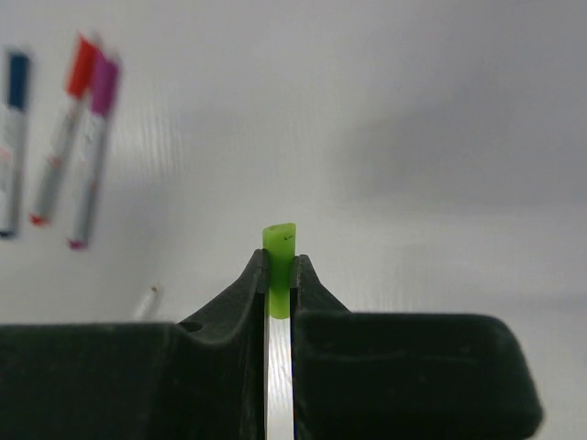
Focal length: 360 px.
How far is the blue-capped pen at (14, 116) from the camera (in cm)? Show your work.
Actual span ≈ 14.1 cm
Opposite edges: (5, 237), (20, 51)
Span in pixels = sqrt((20 - 5)^2 + (237 - 51)^2) = 187 px
Distance from the camera = focal length * actual span / span in pixels = 360 * 14.1 / 187 = 27.1 cm
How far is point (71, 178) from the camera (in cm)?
26.8
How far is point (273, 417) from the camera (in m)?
0.25
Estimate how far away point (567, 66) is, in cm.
20.5
